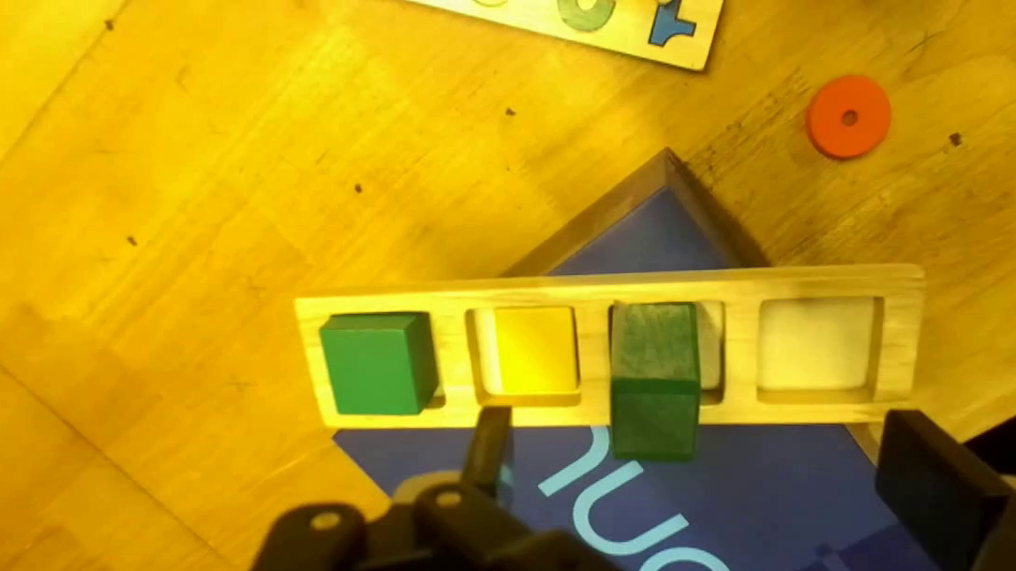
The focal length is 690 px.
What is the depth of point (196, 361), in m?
0.420
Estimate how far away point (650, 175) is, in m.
0.276
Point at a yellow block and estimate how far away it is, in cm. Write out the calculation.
Position in the image: (538, 349)
Edges: (481, 354), (576, 349)
Apparent size = √((576 - 481)² + (354 - 349)²) = 95 px
Physical size ≈ 3.3 cm
Distance = focal length · physical size / apparent size = 690 · 3.3 / 95 = 24.0 cm
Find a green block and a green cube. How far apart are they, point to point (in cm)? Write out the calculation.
Green block: at (379, 367), depth ≈ 22.7 cm
Green cube: at (656, 380), depth ≈ 20.0 cm
Difference in the image plane ≈ 8.8 cm
Depth difference = 22.7 - 20.0 = 2.7 cm
Distance = √(difference in the image plane² + depth difference²) = √(8.8² + 2.7²) = 9.2 cm
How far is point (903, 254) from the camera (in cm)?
34.7
